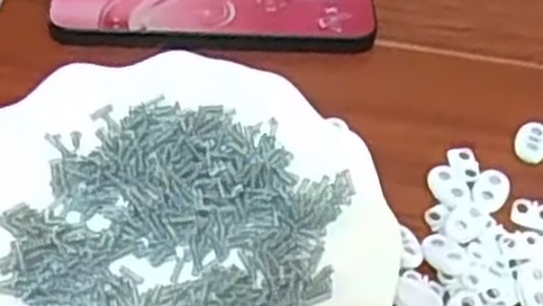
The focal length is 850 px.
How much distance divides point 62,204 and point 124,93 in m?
0.059

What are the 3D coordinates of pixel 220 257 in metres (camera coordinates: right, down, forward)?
(-0.021, 0.043, 0.351)

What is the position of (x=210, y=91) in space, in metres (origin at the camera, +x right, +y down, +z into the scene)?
(-0.028, -0.028, 0.388)

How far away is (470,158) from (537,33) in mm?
103

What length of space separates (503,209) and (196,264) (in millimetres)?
139

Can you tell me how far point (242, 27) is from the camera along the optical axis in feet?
1.417

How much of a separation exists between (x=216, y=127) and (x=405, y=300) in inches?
4.42

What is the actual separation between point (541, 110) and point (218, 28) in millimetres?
164

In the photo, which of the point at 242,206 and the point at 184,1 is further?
the point at 184,1

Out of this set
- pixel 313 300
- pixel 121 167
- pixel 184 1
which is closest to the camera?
pixel 313 300

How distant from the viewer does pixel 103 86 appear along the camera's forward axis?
1.262ft

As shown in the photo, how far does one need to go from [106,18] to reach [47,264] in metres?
0.143

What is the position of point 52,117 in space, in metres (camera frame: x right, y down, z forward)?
(-0.097, -0.016, 0.375)

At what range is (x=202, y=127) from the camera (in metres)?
0.380

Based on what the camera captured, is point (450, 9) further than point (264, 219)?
Yes

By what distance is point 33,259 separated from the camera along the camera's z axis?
0.338m

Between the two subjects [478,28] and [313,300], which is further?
[478,28]

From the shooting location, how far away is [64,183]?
1.192 ft

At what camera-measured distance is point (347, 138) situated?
37.3cm

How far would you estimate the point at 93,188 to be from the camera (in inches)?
14.32

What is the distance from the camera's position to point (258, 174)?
0.369m

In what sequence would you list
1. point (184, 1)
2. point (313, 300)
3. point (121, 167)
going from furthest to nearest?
point (184, 1) > point (121, 167) > point (313, 300)

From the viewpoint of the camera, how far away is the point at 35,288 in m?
0.330
